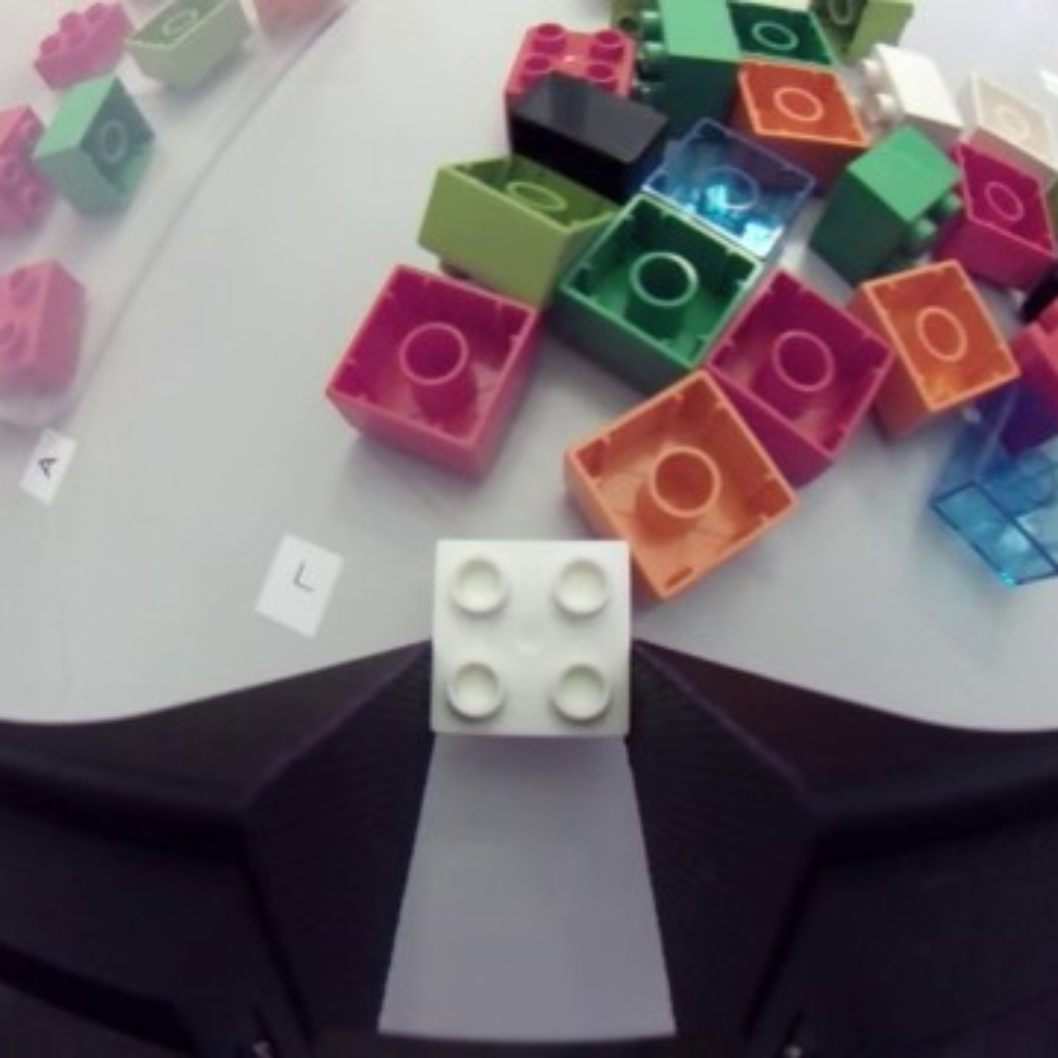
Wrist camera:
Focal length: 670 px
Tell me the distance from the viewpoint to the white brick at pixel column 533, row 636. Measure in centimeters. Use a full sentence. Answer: Along the camera's viewing axis, the white brick at pixel column 533, row 636 is 10.3cm out.
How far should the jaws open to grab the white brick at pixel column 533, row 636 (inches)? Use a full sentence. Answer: The white brick at pixel column 533, row 636 is roughly 1.2in across.
